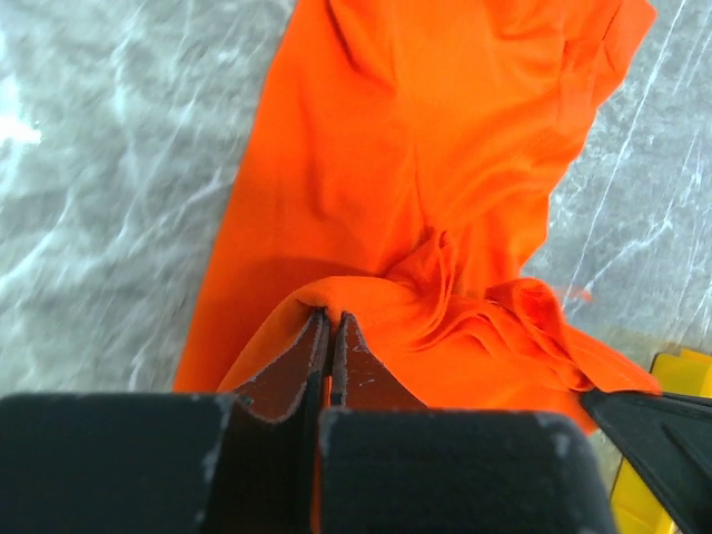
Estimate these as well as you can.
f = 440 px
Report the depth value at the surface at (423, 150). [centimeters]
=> 22.0 cm
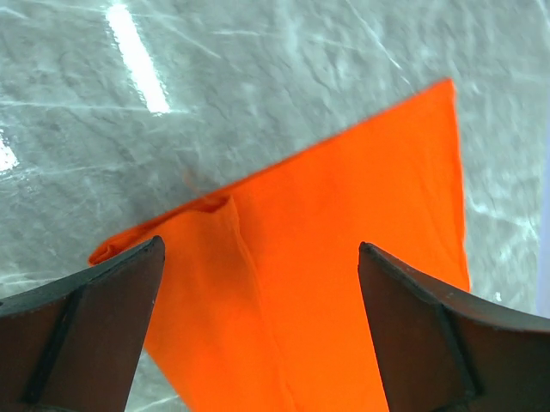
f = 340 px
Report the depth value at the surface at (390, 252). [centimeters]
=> 33.7 cm
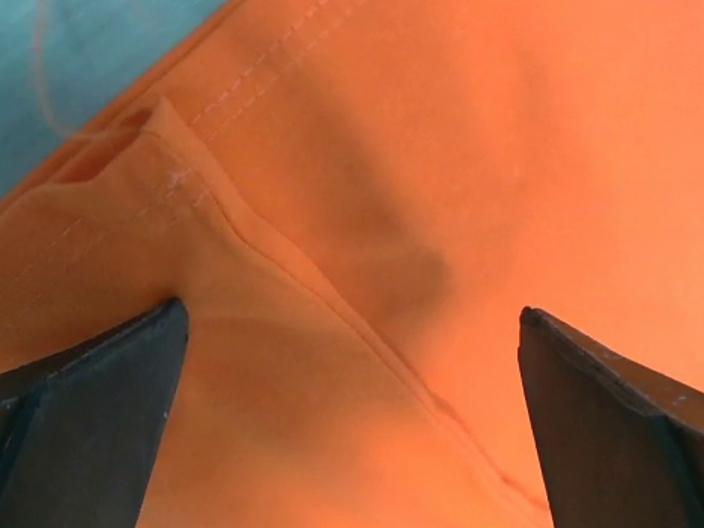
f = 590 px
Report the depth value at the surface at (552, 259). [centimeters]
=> 20.2 cm
